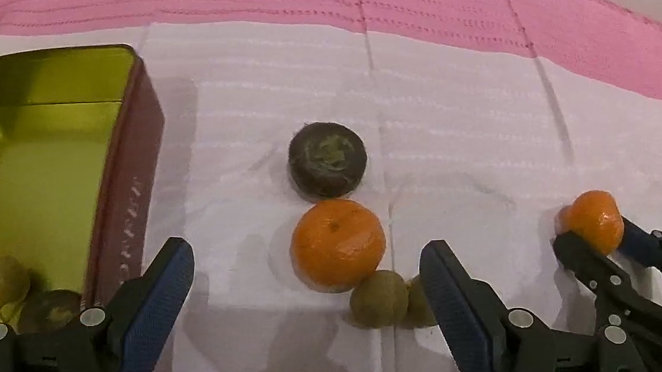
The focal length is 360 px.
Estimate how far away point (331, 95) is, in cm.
21.3
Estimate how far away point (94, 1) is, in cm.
25.1
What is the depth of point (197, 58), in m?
0.222
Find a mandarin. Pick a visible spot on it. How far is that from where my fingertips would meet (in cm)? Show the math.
Where the fingertips would meet: pixel (304, 241), depth ≈ 13.1 cm
Mandarin: pixel (338, 243), depth ≈ 13.9 cm
Forward = object depth - fingertip depth = 13.9 - 13.1 = 0.8 cm
Right of the fingertips ≈ 1.3 cm
Down from the fingertips ≈ 0.3 cm
Total distance = √(forward² + right² + down²) = √(0.8² + 1.3² + 0.3²) = 1.6 cm
